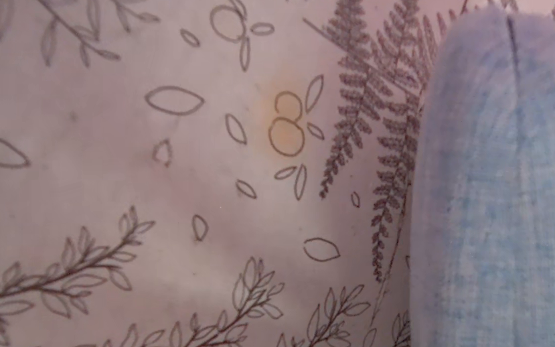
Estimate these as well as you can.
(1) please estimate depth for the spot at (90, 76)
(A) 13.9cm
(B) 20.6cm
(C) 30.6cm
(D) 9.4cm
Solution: D
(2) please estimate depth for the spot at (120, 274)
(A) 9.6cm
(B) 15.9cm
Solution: A
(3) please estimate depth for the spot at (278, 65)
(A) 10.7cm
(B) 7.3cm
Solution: A
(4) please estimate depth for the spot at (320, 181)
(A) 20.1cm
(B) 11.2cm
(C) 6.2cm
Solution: B
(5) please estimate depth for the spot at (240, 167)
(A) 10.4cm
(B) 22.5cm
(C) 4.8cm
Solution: A
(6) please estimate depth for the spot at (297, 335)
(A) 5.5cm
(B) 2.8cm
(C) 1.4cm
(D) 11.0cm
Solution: D
